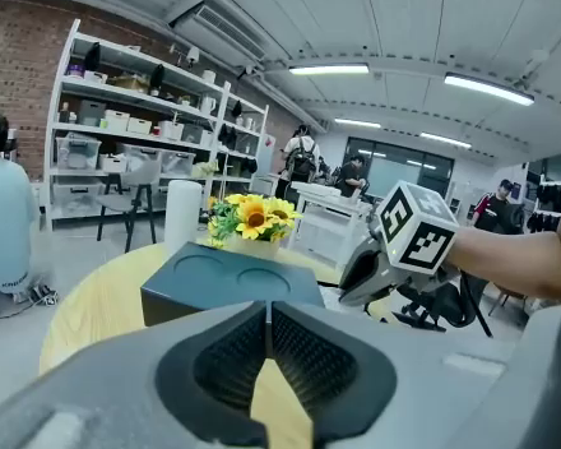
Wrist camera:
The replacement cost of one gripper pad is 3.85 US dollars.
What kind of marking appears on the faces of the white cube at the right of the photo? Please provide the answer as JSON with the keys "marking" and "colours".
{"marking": "square fiducial-style code", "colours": ["black", "white"]}

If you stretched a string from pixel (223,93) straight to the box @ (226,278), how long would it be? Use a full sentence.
The 3D distance between pixel (223,93) and the box @ (226,278) comes to 2.79 meters.

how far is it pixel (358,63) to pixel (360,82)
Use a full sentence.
The 3D distance between pixel (358,63) and pixel (360,82) comes to 1.23 meters.

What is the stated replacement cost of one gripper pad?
The stated replacement cost of one gripper pad is 3.85 US dollars.

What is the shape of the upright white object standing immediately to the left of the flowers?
The upright white object is cylindrical.

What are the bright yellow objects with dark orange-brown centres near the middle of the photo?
They are sunflowers, or artificial flowers resembling them.

